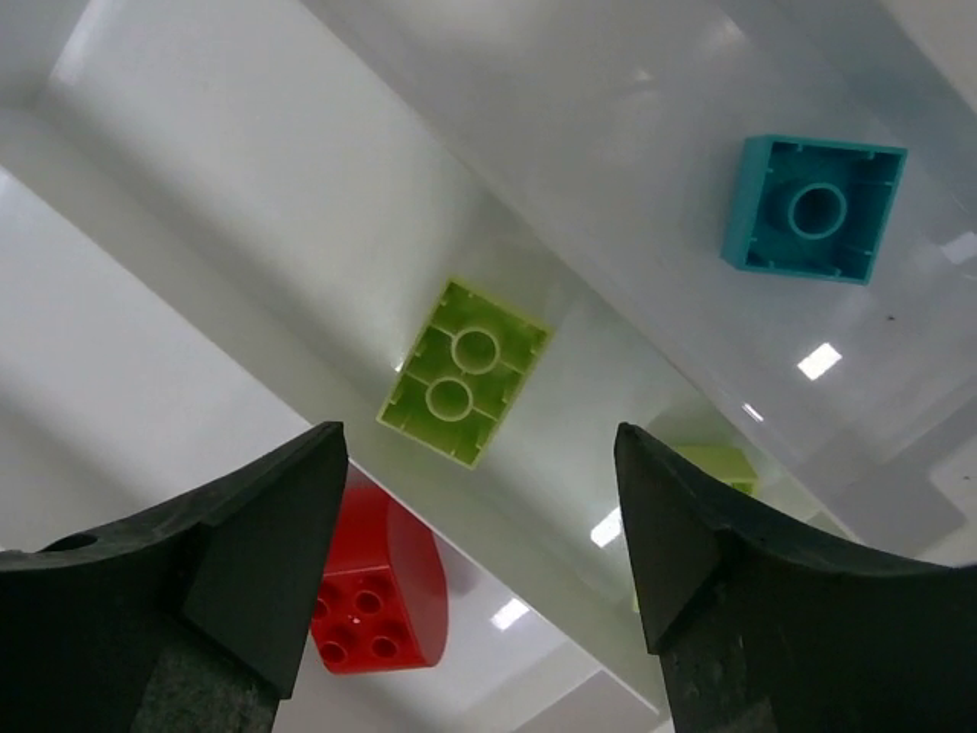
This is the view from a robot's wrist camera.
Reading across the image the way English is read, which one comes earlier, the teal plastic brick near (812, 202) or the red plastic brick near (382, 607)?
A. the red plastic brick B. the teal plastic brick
A. the red plastic brick
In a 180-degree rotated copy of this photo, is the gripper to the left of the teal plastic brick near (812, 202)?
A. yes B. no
B. no
